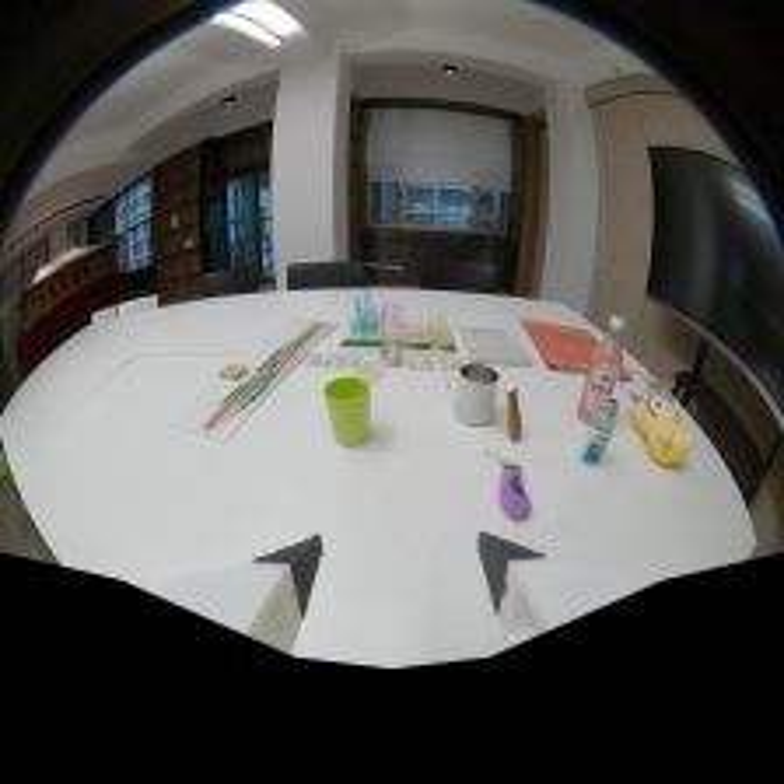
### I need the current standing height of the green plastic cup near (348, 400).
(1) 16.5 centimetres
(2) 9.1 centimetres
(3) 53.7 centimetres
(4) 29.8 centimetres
2

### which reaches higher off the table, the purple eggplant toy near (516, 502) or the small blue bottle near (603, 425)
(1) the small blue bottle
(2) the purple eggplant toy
1

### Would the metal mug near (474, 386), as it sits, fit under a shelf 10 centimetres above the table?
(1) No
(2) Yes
2

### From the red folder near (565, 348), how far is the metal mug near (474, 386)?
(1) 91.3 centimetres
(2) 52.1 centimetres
2

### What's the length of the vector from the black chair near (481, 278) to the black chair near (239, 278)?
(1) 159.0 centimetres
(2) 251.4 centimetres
1

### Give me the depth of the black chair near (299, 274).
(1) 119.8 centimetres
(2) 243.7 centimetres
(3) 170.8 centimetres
3

